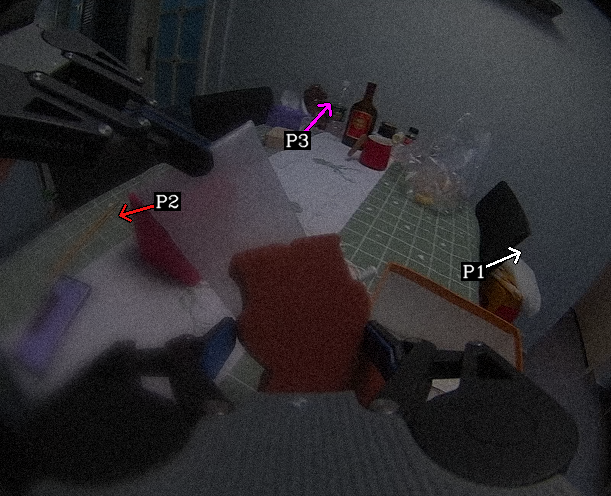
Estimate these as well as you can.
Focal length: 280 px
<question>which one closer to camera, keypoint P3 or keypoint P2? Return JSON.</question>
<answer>{"result": "keypoint P2"}</answer>
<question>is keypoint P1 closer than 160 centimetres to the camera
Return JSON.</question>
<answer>{"result": true}</answer>
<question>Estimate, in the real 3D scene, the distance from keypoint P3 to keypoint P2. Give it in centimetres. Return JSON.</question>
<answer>{"result_cm": 91.6}</answer>
